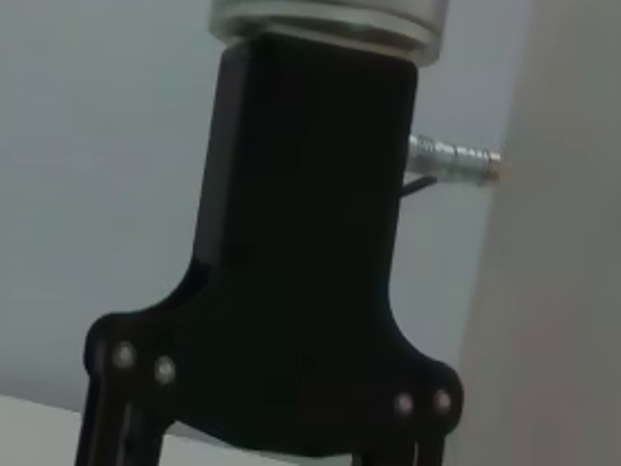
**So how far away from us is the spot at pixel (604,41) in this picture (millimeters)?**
1945 mm

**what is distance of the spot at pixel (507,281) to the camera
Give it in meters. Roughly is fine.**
1.97 m

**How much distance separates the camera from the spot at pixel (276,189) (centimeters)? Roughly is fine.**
32 cm

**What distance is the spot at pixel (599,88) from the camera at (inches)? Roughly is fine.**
77 in

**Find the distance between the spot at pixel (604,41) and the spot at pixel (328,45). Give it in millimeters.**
1688 mm

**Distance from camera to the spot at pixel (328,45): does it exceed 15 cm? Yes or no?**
yes

